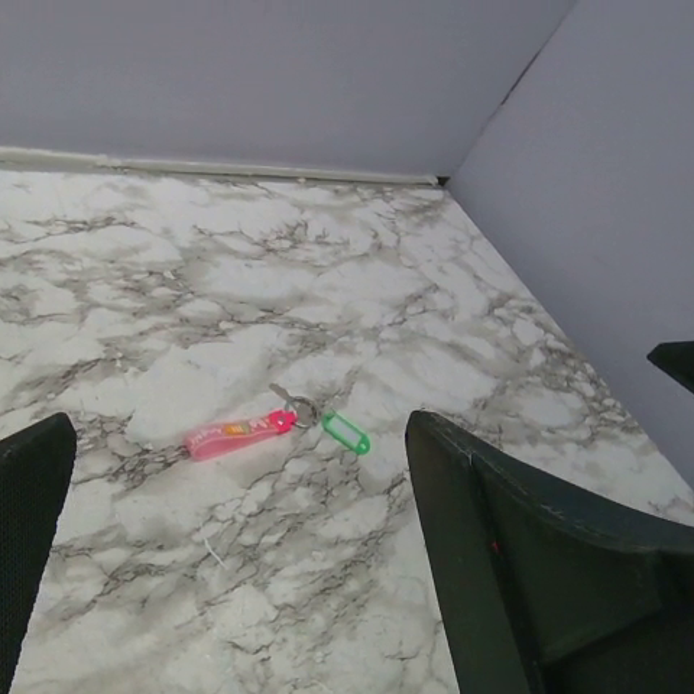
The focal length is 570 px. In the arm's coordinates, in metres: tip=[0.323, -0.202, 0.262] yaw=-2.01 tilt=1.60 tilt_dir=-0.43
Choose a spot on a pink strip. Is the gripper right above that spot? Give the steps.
Pink strip: at (239, 433)
Spot straight below the gripper: (94, 657)
Error right in the picture ≈ 0.081 m
Error up in the picture ≈ 0.168 m
Picture right, in the arm's axes = (cos(yaw), sin(yaw)) = (cos(-2.01), sin(-2.01)) = (-0.425, -0.905)
Picture up, in the arm's axes = (-sin(yaw), cos(yaw)) = (0.905, -0.425)
Move = error right · picture right + error up · picture up = 0.081 · (-0.425, -0.905) + 0.168 · (0.905, -0.425) = (0.118, -0.145) m
Target = tip + move = (0.323, -0.202) + (0.118, -0.145) = (0.441, -0.347) m
Length of the move = √(0.118² + (-0.145)²) = 0.187 m
Lined up (within 0.02 m)? 0.187 ≥ 0.02, so no
